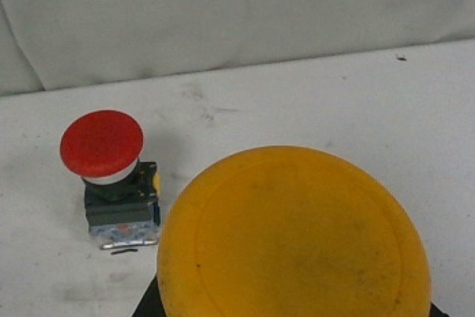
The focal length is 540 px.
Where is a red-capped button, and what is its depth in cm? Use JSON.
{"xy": [101, 143], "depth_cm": 24.4}
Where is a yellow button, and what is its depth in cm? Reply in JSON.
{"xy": [294, 272], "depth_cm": 6.9}
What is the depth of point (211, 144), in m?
0.333
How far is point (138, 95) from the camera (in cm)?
36.4
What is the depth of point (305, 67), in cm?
37.2
